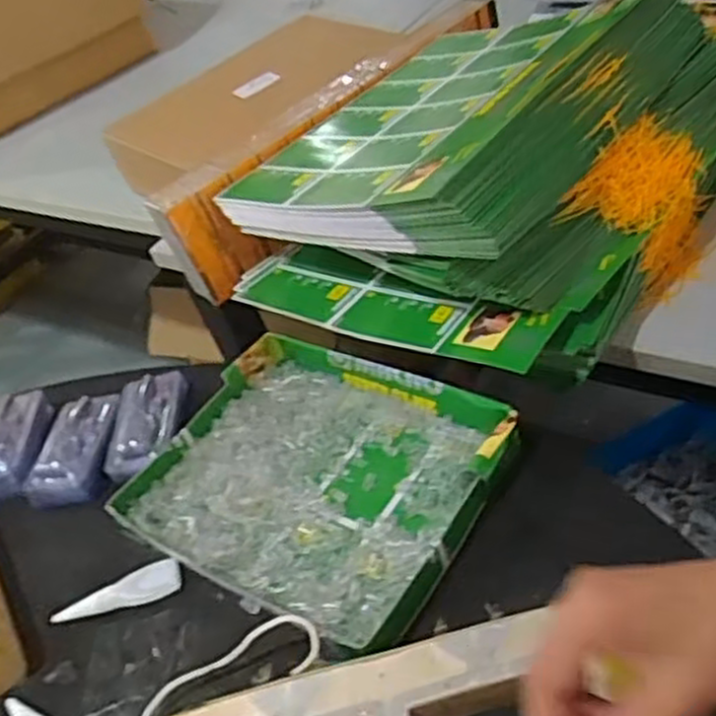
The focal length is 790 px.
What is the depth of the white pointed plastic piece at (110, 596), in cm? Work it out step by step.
Opposite edges: (50, 623), (181, 571)
True span ≈ 10.2 cm
Apparent span = √((181 − 50)² + (623 − 571)²) = 141 px
Depth = focal length × true span ÷ apparent span = 790 × 10.2 ÷ 141 = 57.1 cm
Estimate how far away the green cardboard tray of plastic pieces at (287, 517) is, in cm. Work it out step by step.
Opposite edges: (204, 405), (460, 552)
True span ≈ 22.9 cm
Apparent span = √((460 − 204)² + (552 − 405)²) = 295 px
Depth = focal length × true span ÷ apparent span = 790 × 22.9 ÷ 295 = 61.3 cm
